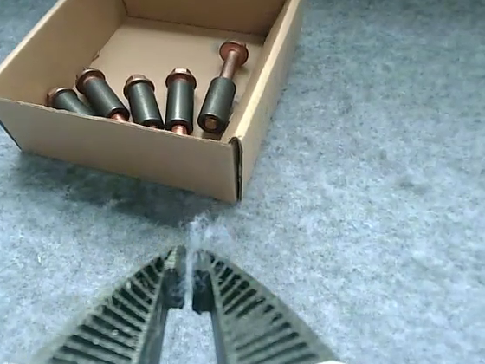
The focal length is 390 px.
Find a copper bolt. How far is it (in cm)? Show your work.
Pixel: (235, 54)
Edges: (223, 59), (247, 59)
Size in the image = 247 − 223 = 24 px
Real size ≈ 1.8 cm
Depth = focal length × real size / size in the image = 390 × 1.8 / 24 = 29.2 cm
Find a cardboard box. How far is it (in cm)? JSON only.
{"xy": [120, 23], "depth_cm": 31.9}
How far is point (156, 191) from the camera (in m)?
0.227
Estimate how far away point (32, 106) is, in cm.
20.7
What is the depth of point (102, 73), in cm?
26.6
